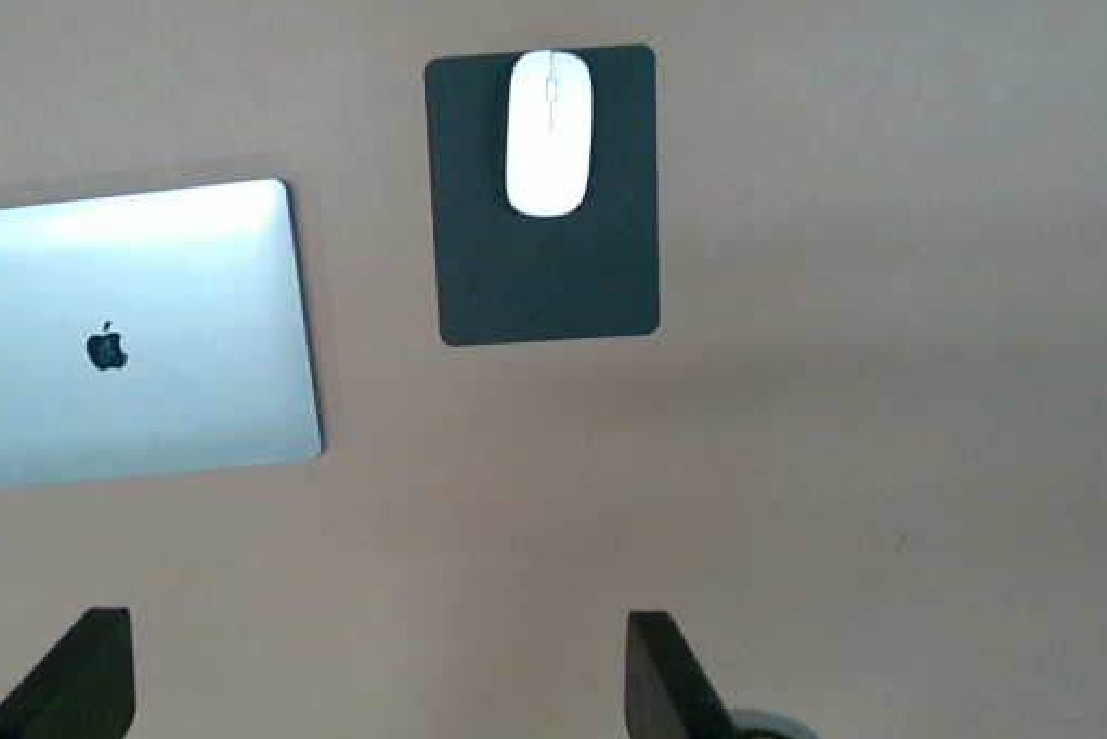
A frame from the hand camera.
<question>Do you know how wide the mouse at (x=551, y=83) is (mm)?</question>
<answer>58 mm</answer>
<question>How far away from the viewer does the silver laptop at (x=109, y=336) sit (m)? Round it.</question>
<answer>0.63 m</answer>
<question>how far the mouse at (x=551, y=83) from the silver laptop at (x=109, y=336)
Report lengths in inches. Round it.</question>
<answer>15 in</answer>
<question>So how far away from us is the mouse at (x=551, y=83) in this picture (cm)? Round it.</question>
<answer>57 cm</answer>
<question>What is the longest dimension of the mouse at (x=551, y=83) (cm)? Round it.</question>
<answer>11 cm</answer>
